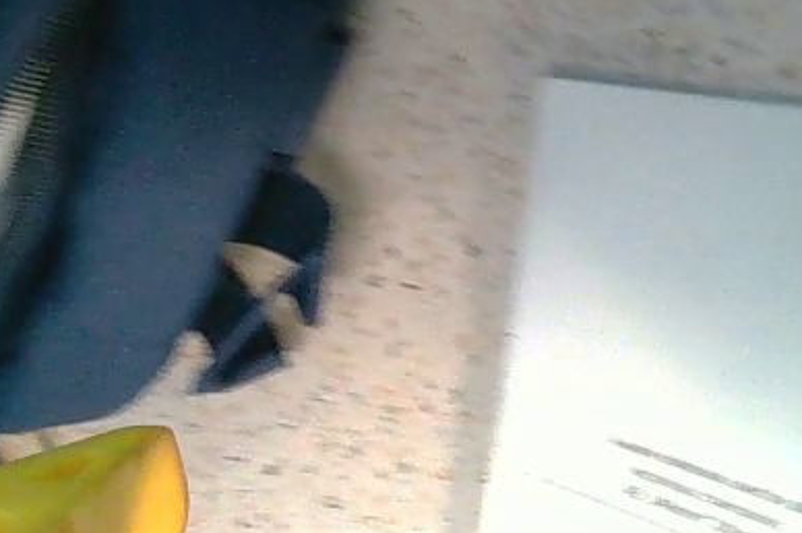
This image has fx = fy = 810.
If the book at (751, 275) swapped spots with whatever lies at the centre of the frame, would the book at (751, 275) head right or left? left
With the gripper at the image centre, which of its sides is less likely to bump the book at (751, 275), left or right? left
